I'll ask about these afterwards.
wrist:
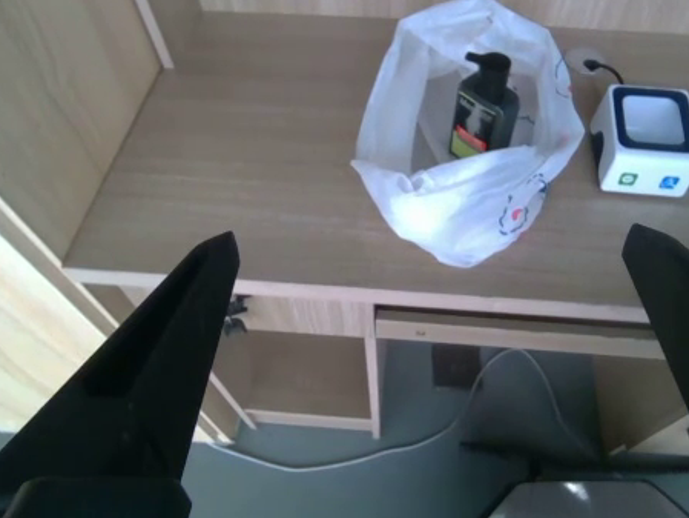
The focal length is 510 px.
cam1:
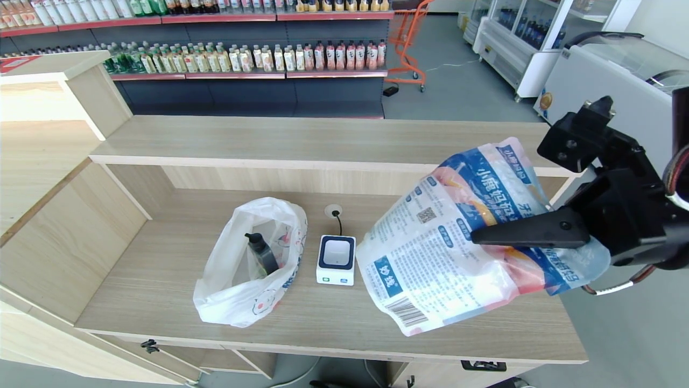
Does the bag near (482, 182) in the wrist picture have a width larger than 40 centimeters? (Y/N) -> N
